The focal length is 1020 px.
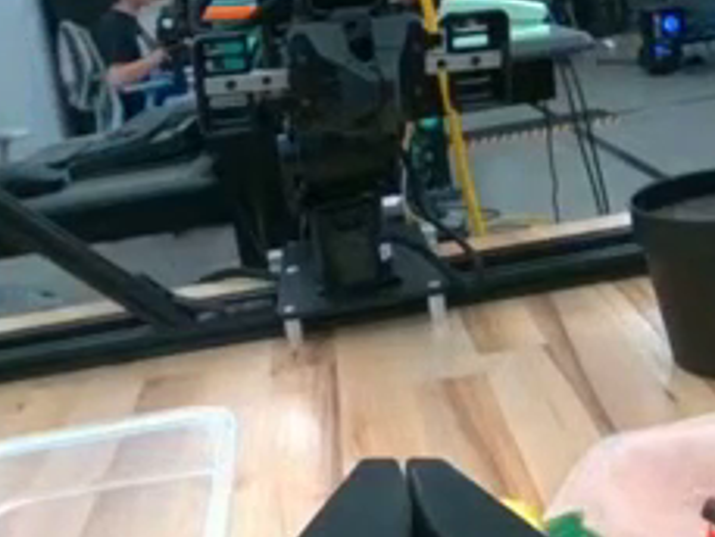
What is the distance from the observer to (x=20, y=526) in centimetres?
51.8

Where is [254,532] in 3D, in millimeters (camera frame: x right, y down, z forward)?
(-51, 129, 487)

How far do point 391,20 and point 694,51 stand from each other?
6030 millimetres

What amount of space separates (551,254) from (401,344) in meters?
0.179

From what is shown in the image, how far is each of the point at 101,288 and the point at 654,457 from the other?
0.443 m

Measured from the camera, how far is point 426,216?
82.8 cm

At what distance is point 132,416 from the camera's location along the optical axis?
2.123 feet

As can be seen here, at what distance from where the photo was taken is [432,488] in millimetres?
95

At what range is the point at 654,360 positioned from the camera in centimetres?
61.0

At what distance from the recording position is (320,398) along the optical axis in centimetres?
63.0

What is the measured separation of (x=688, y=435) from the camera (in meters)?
0.463

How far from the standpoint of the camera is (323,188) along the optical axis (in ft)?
2.442

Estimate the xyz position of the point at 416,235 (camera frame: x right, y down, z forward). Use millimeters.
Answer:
(45, -25, 798)

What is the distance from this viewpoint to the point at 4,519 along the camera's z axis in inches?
19.64

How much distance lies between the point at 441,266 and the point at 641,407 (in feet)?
0.802

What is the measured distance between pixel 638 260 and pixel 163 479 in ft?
1.319

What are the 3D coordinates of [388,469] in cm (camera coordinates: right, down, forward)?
(0.3, 2.0, 10.2)
